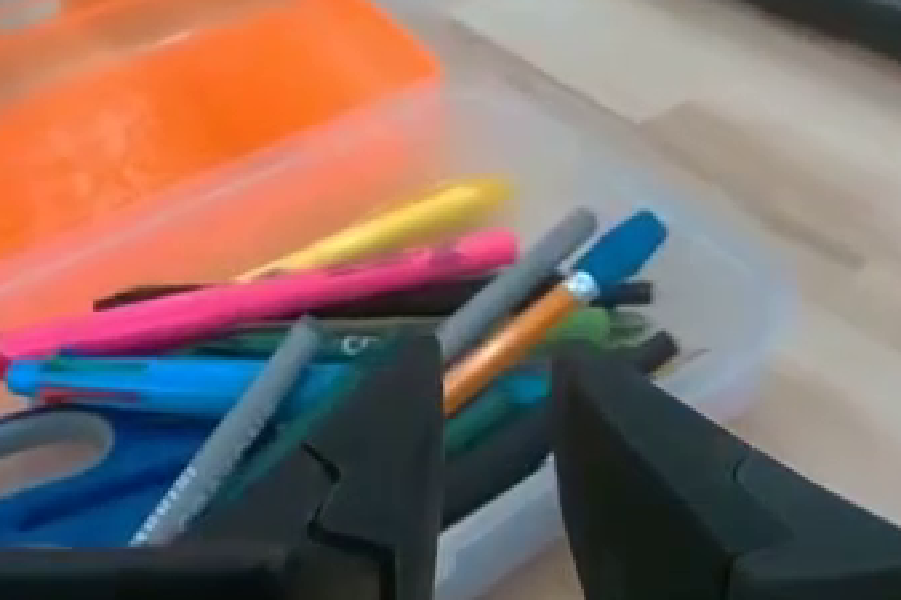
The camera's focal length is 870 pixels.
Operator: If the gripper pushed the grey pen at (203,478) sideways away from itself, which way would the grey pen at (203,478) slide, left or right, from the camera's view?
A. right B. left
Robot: B.
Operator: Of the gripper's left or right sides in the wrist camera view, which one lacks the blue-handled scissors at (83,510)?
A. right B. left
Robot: A.
